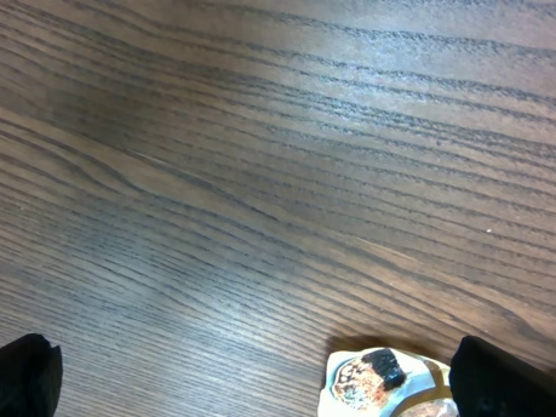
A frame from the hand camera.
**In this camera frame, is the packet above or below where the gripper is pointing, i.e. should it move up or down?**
Down.

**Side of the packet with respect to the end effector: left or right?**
Right.

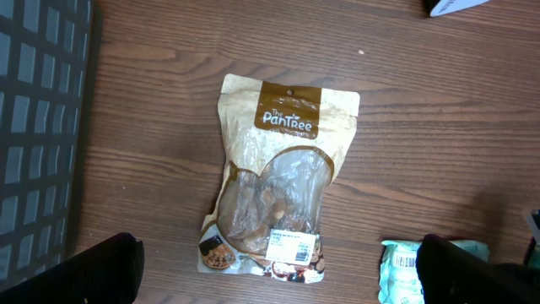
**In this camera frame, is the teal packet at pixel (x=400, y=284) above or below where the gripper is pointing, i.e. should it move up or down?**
Down.

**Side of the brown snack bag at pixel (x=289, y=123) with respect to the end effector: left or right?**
Right.

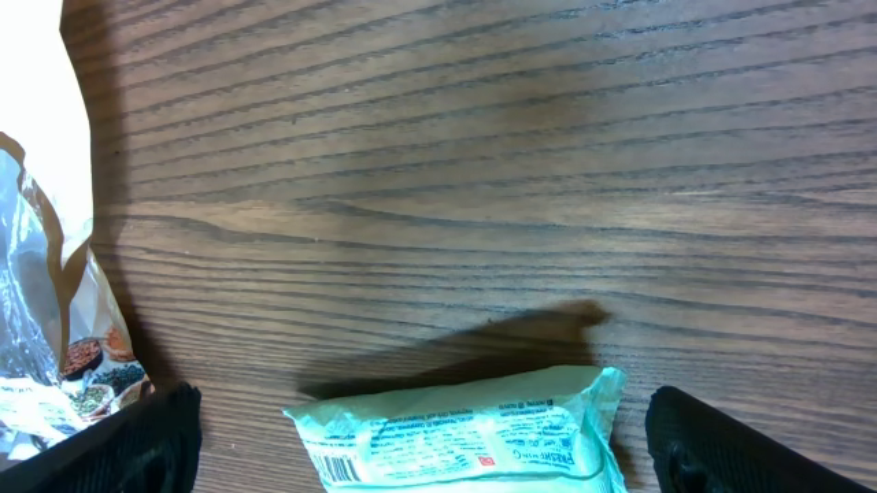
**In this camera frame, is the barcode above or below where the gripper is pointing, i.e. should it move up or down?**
Down.

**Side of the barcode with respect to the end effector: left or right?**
Left.

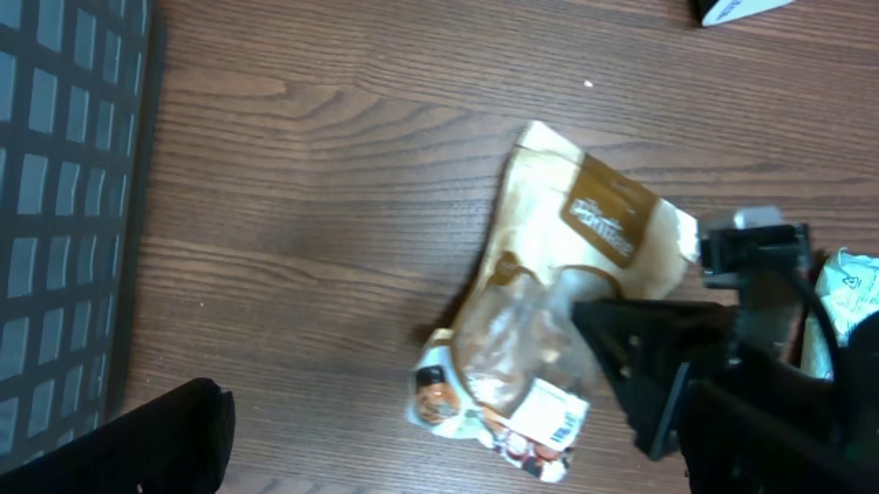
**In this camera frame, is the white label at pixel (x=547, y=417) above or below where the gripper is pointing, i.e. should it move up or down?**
Down.

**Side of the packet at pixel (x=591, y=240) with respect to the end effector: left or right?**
Right.

